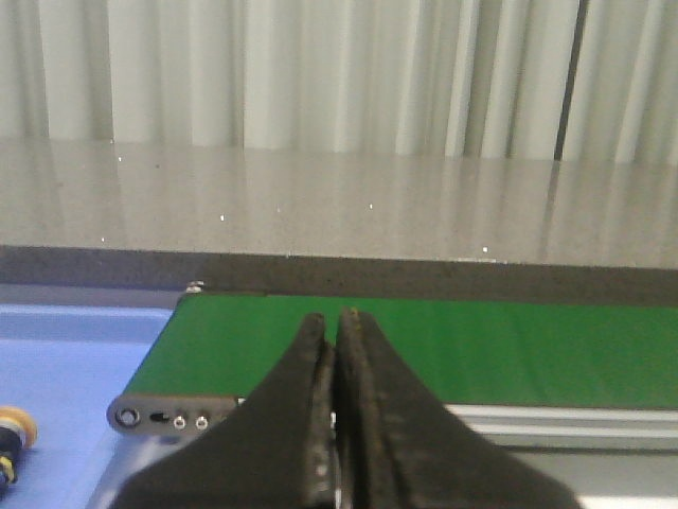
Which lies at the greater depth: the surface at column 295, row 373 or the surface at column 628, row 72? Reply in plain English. The surface at column 628, row 72 sits farther back.
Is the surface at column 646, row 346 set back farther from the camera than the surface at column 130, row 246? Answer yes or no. No.
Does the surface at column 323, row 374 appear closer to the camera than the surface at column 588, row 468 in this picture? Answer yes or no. Yes.
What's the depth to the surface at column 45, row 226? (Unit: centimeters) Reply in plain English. Roughly 56.8 centimeters from the viewpoint.
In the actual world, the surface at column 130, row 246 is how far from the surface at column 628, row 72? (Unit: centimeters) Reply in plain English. Looks like 105.4 centimeters.
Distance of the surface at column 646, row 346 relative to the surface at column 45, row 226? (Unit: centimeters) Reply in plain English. It comes to 59.2 centimeters.
